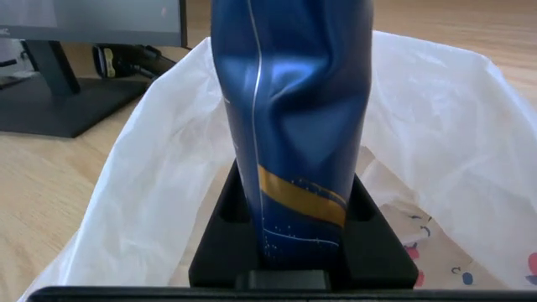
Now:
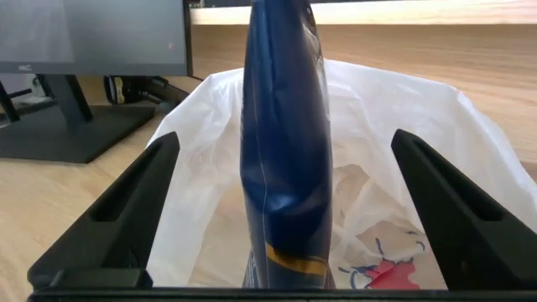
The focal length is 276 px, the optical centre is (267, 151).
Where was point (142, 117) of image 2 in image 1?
[132, 92]
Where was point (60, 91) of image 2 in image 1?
[43, 59]
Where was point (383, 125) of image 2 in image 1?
[396, 99]
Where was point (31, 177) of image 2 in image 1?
[13, 151]
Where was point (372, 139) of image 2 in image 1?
[384, 115]
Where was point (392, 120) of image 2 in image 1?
[407, 94]
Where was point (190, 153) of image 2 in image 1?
[182, 126]
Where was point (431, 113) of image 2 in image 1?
[453, 86]
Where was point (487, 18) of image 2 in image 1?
out of view
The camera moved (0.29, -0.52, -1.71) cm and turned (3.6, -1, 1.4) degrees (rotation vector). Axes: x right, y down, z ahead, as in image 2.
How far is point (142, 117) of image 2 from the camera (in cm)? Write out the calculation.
In image 1: (132, 92)
Lens distortion: small
Corrected for the turn = (132, 92) rotated by (-3.6, 1, -1.4) degrees = (138, 114)
Parallax in x = 138 - 142 = -4 px, too small to triangulate
Depth ≈ 46.8 cm
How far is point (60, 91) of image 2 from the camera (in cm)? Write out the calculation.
In image 1: (43, 59)
Lens distortion: small
Corrected for the turn = (43, 59) rotated by (-3.6, 1, -1.4) degrees = (53, 84)
Parallax in x = 53 - 60 = -7 px, too small to triangulate
Depth ≈ 44.0 cm
